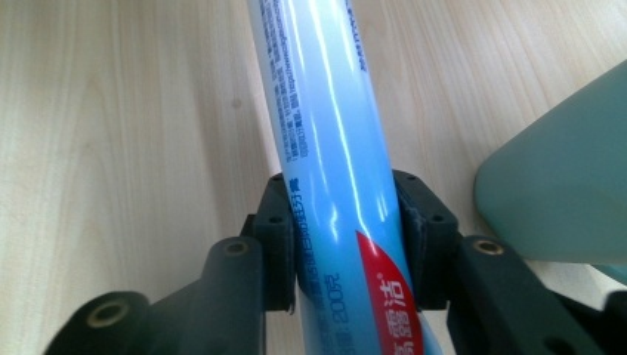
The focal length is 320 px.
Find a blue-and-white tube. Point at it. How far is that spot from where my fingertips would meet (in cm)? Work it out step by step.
Where the fingertips would meet: at (338, 195), depth: about 11.2 cm
Blue-and-white tube: at (358, 308), depth: about 7.6 cm
Ahead = object depth - fingertip depth = 7.6 - 11.2 = -3.6 cm
Right of the fingertips: about 0.2 cm
Down from the fingertips: about 2.5 cm
Straight-line distance = sqrt(ahead^2 + right^2 + down^2) = sqrt((-3.6)^2 + 0.2^2 + 2.5^2) = 4.4 cm
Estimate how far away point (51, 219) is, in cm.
15.5
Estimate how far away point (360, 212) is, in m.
0.079
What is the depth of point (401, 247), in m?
0.081
